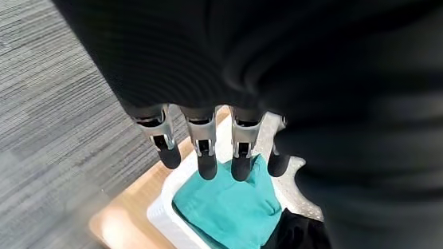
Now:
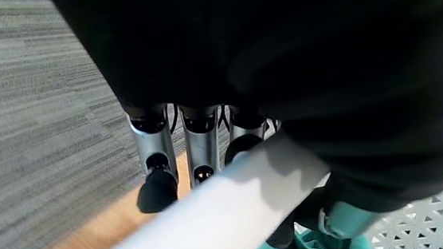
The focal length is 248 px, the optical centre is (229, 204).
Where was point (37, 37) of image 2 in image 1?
out of view
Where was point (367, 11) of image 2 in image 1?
on the gripper
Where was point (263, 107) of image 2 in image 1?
on the gripper
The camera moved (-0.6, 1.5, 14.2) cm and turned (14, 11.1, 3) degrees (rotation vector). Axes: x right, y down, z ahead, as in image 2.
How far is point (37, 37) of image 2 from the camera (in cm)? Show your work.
Same point in image 1: out of view, so can't triangulate
Depth by eye ≈ 74.1 cm
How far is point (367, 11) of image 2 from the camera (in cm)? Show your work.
Same point in image 1: it moves with the camera, so can't triangulate
Depth by eye ≈ 3.8 cm
